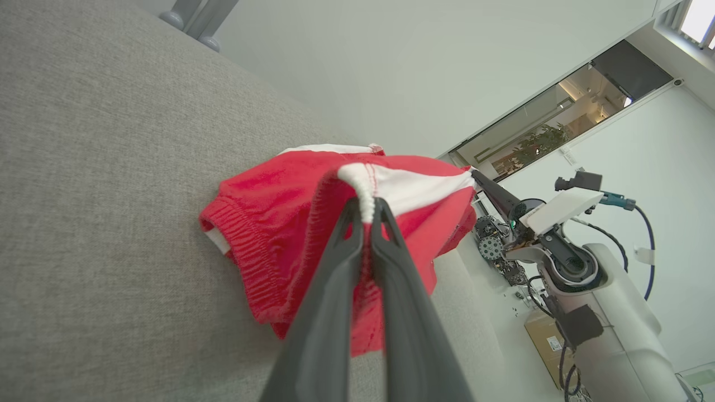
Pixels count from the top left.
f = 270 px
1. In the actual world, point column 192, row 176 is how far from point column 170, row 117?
2.0 inches
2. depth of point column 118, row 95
6.7 inches
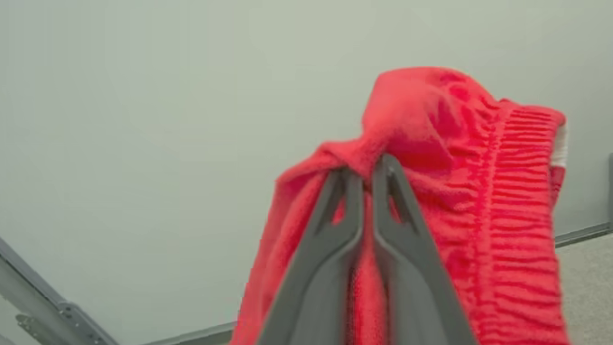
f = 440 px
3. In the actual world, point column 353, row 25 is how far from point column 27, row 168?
21.2 inches
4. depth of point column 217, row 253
30.9 inches
